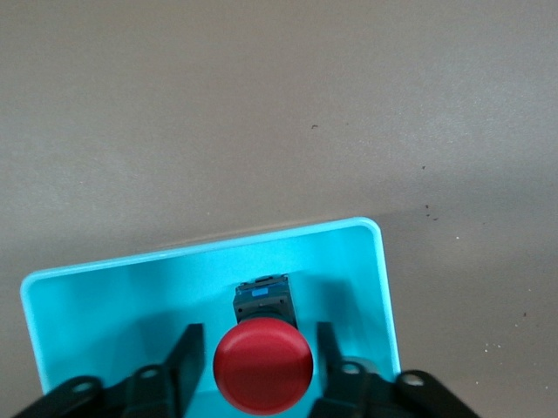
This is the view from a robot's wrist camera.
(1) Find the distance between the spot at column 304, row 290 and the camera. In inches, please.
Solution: ~7.8 inches
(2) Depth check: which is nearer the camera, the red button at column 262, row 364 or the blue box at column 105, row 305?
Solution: the red button
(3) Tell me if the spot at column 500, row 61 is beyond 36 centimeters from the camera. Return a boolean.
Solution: false
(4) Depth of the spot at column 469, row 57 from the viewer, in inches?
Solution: ~7.6 inches
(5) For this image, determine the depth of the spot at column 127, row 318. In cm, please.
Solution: ~18.7 centimeters
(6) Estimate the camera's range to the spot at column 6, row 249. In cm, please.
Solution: ~19.9 centimeters
